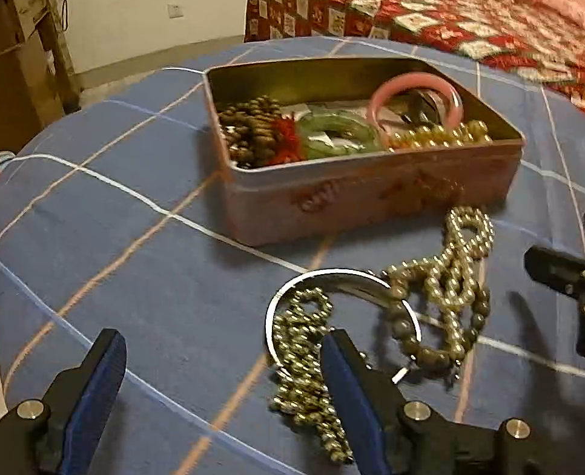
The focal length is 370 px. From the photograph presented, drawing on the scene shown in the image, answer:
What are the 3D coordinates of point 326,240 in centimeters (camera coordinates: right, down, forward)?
(1.9, 0.2, 20.7)

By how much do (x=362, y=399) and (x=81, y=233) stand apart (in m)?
0.181

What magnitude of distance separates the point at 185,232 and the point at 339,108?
0.191m

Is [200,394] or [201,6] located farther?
[201,6]

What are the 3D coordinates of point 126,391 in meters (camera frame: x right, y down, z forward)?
(-0.064, 0.063, 0.130)

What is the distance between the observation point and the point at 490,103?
1.154 ft

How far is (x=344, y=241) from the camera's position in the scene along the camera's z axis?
20.7cm

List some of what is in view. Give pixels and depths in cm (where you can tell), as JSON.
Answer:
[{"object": "gold bead chain", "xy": [303, 366]}, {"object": "pink tin box", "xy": [375, 191], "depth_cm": 19.8}, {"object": "silver bangle", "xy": [339, 279]}, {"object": "pearl necklace", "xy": [457, 264]}]

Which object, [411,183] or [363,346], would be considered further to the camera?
[411,183]

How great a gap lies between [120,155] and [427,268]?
0.726 ft

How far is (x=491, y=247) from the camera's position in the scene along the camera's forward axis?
0.675 feet

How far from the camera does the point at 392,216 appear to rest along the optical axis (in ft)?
0.707

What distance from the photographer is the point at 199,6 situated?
6.311 feet

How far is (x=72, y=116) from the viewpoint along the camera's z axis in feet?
1.072

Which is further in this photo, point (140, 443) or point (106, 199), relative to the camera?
point (106, 199)

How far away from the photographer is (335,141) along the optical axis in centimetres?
27.7

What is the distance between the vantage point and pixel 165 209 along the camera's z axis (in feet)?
0.709

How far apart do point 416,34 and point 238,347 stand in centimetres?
72.7
